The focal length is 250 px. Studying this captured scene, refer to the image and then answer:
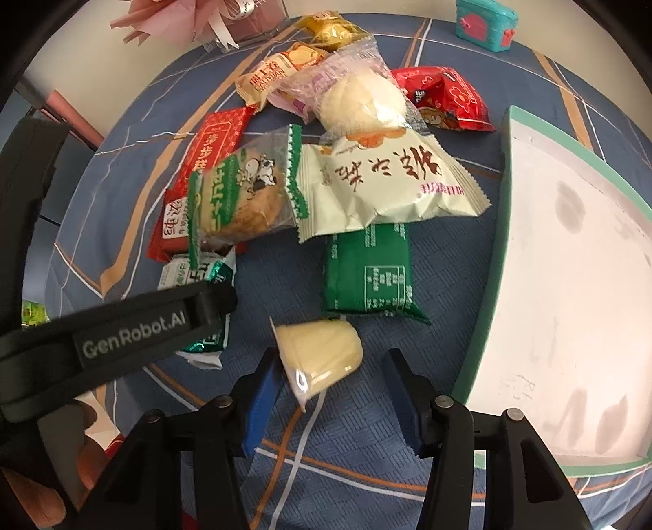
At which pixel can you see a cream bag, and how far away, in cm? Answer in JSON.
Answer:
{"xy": [383, 184], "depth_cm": 10.2}

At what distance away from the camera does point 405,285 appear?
0.357ft

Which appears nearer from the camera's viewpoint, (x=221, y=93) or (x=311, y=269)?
(x=311, y=269)

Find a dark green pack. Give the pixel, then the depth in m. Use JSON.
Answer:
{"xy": [368, 273], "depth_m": 0.113}

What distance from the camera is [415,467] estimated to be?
10.6 centimetres

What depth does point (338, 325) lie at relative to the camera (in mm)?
117

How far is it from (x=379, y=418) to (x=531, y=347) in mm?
97

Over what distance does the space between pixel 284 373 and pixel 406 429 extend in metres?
0.06

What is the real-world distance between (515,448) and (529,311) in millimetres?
96

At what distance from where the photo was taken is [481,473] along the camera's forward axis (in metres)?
0.09

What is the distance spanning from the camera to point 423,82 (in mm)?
122

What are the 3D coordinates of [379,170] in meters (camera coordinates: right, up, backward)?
(0.022, 0.053, -0.104)

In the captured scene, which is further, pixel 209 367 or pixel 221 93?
pixel 221 93

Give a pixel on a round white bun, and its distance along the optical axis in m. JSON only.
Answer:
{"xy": [366, 106], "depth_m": 0.116}

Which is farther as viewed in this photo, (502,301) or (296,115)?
(296,115)

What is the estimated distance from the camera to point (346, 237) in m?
0.12

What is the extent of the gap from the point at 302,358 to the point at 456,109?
16.5cm

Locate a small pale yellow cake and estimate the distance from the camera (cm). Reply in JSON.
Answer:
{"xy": [322, 355], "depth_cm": 10.6}

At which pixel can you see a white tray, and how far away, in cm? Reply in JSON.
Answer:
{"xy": [485, 326], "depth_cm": 10.0}

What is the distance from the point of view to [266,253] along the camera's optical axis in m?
0.15

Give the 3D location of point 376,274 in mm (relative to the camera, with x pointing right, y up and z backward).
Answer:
(21, 6, -112)

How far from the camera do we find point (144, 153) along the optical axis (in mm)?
226
